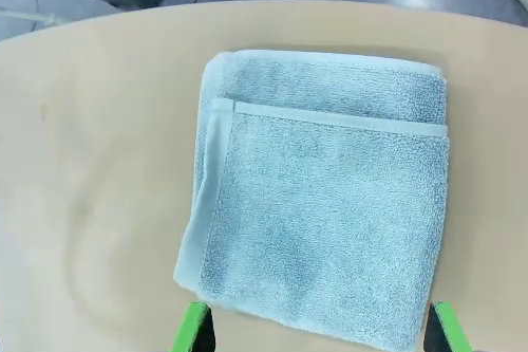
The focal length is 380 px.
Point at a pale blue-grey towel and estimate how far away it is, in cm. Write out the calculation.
Position in the image: (319, 199)
Endpoints: (298, 328), (336, 55)
Apparent size = √((336 − 298)² + (328 − 55)²) = 276 px
Real size ≈ 19.4 cm
Distance from the camera = focal length × real size / apparent size = 380 × 19.4 / 276 = 26.7 cm
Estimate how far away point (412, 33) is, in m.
0.226
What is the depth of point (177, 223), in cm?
31.6
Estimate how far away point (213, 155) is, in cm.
27.1
